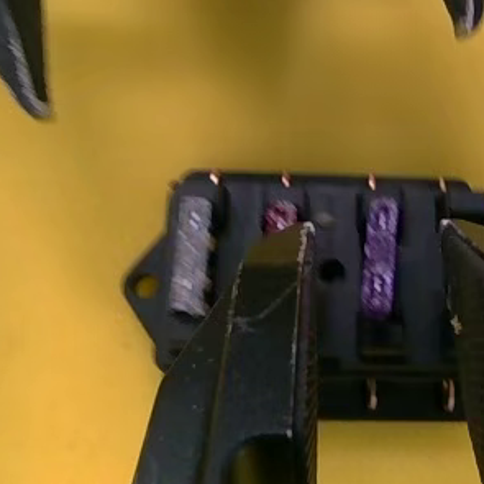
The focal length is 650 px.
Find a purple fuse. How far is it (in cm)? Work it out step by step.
Location: (378, 269)
Opposite edges: (376, 317), (383, 197)
Apparent span = √((383 - 376)² + (317 - 197)²) = 120 px
Physical span ≈ 2.4 cm
Depth = focal length × physical span / apparent span = 650 × 2.4 / 120 = 13.0 cm
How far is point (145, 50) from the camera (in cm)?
15.0
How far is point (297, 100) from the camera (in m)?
0.148
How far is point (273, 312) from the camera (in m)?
0.070
